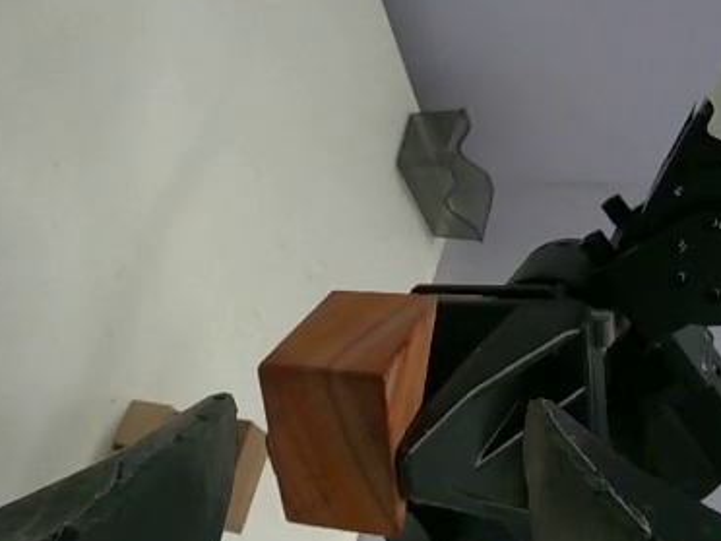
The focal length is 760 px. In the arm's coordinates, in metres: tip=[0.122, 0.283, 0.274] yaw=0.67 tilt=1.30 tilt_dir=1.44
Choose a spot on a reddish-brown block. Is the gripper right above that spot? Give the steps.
Reddish-brown block: pixel (344, 379)
Going straight down, the gripper lands: left of the image
Offset right in the image ≈ 0.007 m
Offset up in the image ≈ 0.004 m
Image right, in the arm's axes = (cos(yaw), sin(yaw)) = (cos(0.67), sin(0.67)) = (0.784, 0.621)
Image up, in the arm's axes = (-sin(yaw), cos(yaw)) = (-0.621, 0.784)
Move = offset right × image right + offset up × image up = 0.007 × (0.784, 0.621) + 0.004 × (-0.621, 0.784) = (0.003, 0.007) m
Target = tip + move = (0.122, 0.283) + (0.003, 0.007) = (0.125, 0.290) m
Distance to move = √(0.003² + 0.007²) = 0.008 m
Lined up (within 0.02 m)? 0.008 < 0.02, so yes
